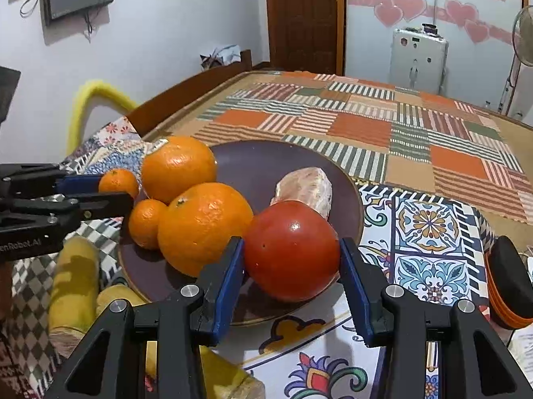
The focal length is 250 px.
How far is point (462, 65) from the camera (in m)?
1.41
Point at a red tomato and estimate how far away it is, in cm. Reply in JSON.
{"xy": [291, 246], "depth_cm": 10.2}
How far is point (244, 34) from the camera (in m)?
2.15
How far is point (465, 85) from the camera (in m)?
1.49
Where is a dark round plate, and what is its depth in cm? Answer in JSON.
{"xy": [253, 166], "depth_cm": 24.5}
